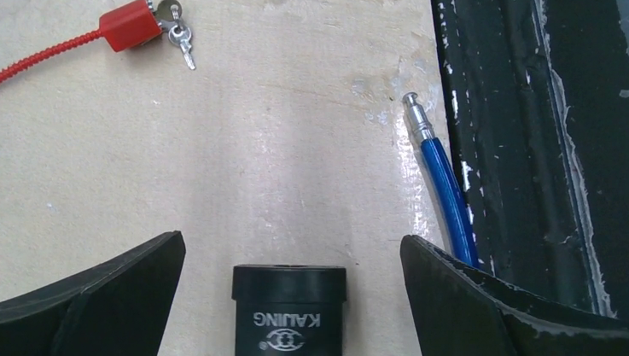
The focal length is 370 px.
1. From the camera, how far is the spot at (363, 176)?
The depth is 21.7 cm.
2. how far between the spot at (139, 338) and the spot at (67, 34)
Estimated: 22.6 cm.
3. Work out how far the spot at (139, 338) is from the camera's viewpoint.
About 10.8 cm from the camera.
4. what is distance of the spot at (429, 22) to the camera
Its depth is about 24.3 cm.
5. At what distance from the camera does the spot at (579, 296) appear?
About 19.4 cm from the camera.
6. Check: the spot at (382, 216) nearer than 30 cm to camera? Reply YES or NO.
YES.
